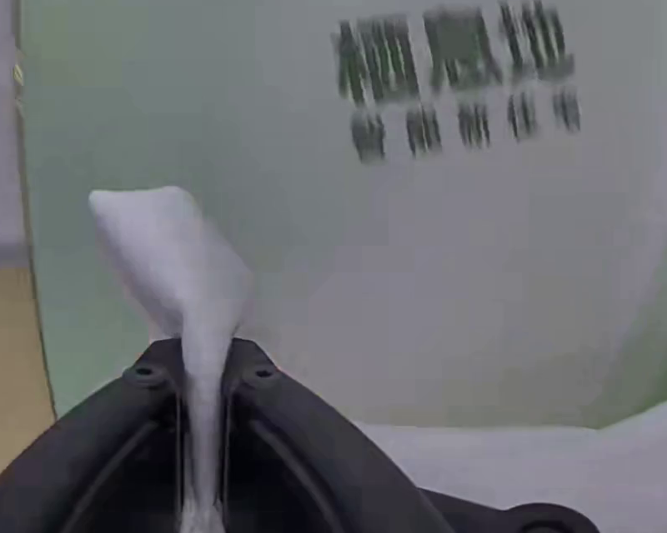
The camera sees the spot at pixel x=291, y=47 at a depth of 519 mm.
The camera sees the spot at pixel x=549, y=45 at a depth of 538 mm.
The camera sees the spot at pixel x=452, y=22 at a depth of 526 mm.
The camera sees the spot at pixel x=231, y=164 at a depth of 538 mm.
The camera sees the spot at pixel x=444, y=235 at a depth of 567 mm.
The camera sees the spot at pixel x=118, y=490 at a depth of 72 mm.
